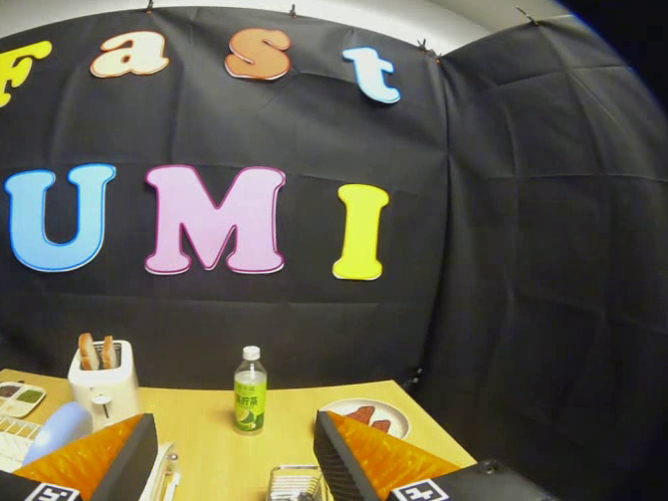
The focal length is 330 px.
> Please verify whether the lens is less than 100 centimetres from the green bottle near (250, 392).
Yes.
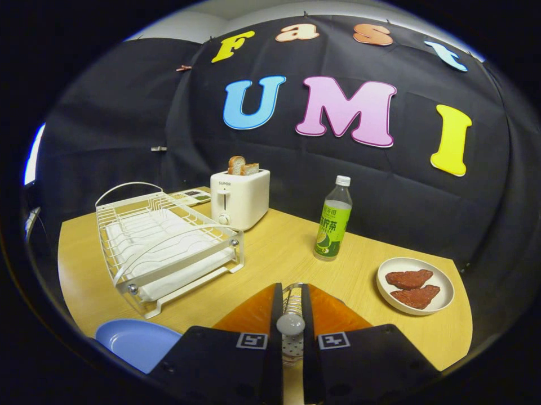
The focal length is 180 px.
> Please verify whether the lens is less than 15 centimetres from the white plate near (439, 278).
No.
